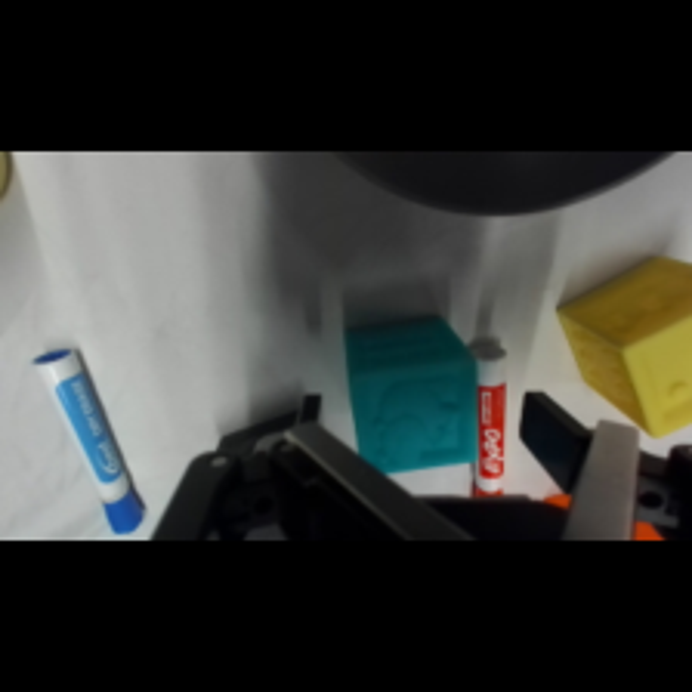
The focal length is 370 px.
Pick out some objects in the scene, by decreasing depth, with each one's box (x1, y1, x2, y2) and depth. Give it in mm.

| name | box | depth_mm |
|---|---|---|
| red marker | [473, 343, 507, 497] | 202 |
| blue marker | [34, 349, 142, 534] | 197 |
| yellow cube block | [559, 260, 692, 439] | 166 |
| teal cube block | [346, 318, 479, 473] | 165 |
| black round bowl | [340, 151, 673, 216] | 135 |

